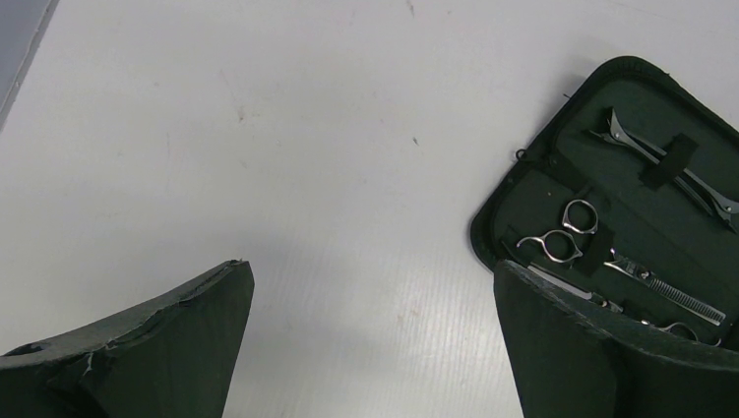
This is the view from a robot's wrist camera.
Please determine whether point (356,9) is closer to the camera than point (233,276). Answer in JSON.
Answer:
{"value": false}
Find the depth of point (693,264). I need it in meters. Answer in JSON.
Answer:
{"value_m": 0.317}
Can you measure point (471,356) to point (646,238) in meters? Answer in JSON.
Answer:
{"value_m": 0.168}
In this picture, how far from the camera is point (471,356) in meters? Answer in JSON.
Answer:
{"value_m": 0.305}
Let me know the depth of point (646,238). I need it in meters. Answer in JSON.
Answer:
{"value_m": 0.320}
